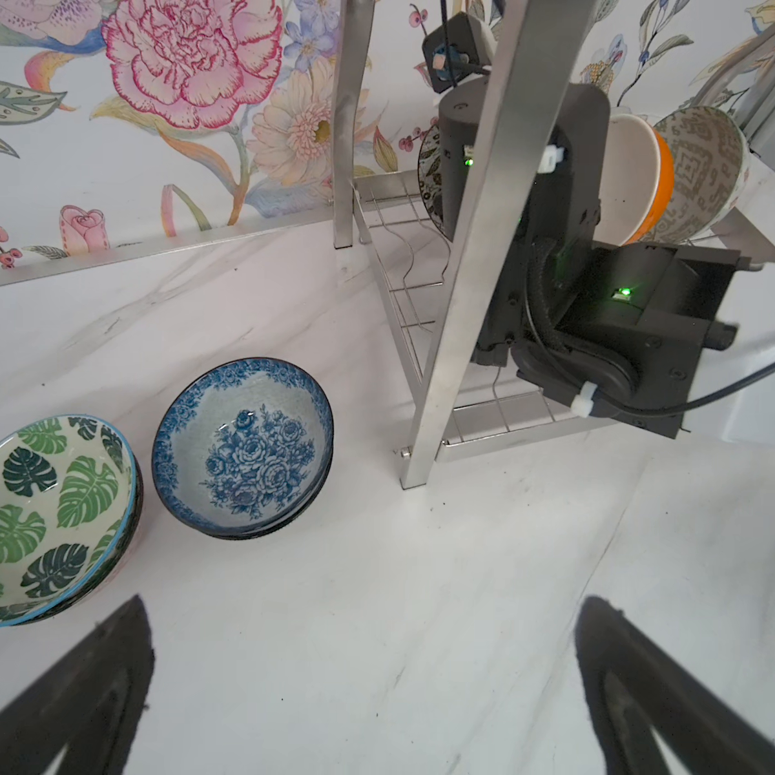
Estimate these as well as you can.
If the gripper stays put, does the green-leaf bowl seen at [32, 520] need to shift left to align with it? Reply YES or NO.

NO.

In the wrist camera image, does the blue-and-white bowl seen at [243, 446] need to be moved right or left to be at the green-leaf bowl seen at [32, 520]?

Left.

